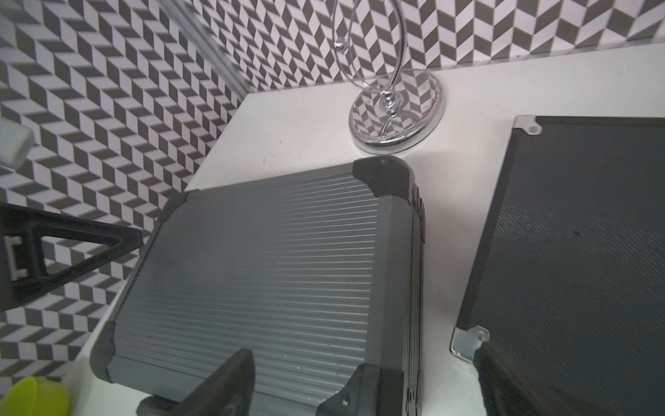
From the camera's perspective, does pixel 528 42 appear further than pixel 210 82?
No

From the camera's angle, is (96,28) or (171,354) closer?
(171,354)

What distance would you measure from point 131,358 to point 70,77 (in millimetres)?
494

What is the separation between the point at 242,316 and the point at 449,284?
189 mm

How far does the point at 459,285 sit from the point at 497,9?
33.8 centimetres

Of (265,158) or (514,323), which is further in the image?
(265,158)

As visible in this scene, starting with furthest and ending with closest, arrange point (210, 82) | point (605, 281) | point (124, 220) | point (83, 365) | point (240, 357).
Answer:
point (210, 82), point (124, 220), point (83, 365), point (605, 281), point (240, 357)

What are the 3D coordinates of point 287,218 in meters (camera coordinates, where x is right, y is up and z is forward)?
(-0.042, -0.010, 0.234)

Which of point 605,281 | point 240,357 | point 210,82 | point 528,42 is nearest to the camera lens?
point 240,357

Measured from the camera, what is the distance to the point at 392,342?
0.496 ft

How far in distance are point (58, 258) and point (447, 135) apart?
673 mm

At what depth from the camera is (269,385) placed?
167 mm

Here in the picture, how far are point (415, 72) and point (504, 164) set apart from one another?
24.0cm

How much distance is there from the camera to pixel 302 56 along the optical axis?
1.656ft

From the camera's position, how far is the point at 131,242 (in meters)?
0.221

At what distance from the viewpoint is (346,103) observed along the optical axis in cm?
43.7

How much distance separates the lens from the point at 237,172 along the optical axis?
47.3 cm

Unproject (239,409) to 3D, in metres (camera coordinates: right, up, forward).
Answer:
(-0.033, -0.068, 0.087)

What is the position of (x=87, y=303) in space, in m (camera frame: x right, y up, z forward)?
(-0.477, -0.175, 0.485)

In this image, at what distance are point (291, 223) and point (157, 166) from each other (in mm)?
512

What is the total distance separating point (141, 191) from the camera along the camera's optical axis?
1.816ft

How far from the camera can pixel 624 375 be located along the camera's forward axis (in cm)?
12.6

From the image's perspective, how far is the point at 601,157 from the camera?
0.181 metres
